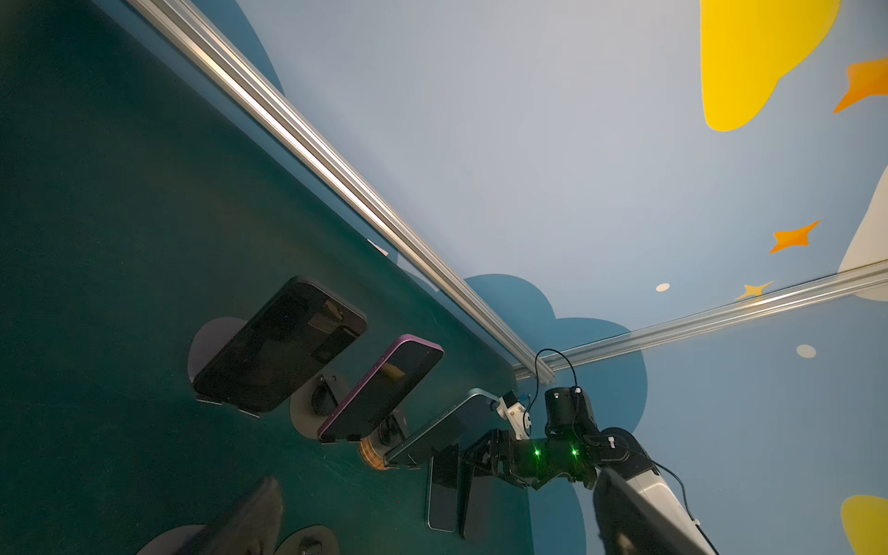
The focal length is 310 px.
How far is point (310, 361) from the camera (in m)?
0.26
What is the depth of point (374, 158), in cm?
44.5
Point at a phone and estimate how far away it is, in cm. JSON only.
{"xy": [405, 363], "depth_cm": 30.4}
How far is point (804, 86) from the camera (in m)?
0.36
